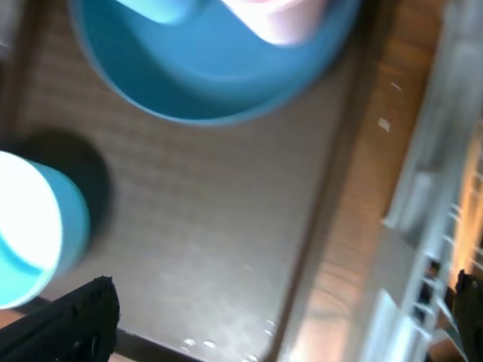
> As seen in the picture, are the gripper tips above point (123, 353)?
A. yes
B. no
A
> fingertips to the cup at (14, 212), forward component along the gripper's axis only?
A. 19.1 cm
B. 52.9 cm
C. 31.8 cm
A
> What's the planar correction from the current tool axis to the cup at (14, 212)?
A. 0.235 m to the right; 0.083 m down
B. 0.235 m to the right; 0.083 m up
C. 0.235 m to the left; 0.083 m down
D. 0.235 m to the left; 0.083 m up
C
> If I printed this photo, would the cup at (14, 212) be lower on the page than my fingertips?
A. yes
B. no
B
